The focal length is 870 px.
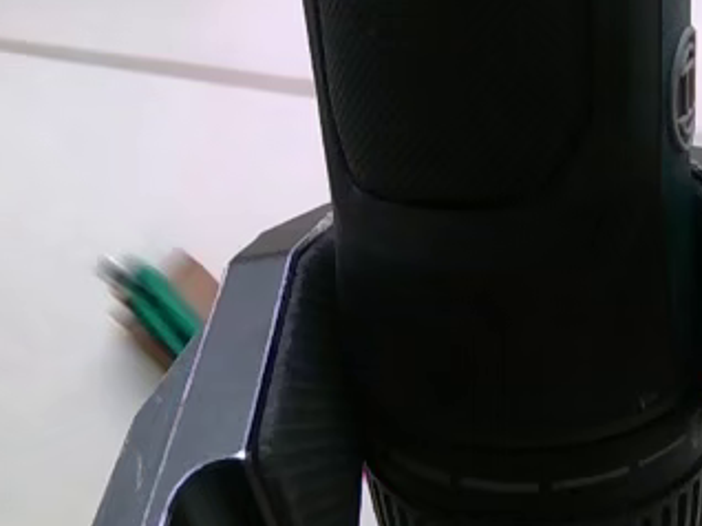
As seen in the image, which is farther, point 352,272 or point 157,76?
point 157,76

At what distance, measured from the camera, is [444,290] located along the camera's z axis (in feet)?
0.237

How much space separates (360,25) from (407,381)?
3.2 centimetres

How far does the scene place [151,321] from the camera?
0.750 ft

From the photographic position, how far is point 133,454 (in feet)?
0.224

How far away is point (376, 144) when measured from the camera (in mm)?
70

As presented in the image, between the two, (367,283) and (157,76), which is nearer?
(367,283)

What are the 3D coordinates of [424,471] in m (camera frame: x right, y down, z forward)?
(0.007, 0.019, 0.082)

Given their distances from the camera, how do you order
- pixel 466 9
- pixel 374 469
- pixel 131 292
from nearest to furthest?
pixel 466 9 < pixel 374 469 < pixel 131 292

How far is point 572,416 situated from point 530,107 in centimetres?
2.8

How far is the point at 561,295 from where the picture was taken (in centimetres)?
7.0

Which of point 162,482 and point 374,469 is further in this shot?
point 374,469

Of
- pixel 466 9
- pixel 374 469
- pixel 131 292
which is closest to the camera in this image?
pixel 466 9

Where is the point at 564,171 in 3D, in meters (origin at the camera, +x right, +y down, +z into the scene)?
(0.017, -0.007, 0.065)

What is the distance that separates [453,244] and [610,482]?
0.027 m

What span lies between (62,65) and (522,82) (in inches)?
9.90

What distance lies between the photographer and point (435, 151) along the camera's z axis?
0.067 meters

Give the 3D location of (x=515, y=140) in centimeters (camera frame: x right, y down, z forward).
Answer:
(1.3, -0.9, 6.5)

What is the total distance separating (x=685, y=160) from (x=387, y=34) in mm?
28

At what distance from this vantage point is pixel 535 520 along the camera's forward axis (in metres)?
0.080

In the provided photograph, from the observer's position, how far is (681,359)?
76mm

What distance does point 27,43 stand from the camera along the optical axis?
0.293 metres
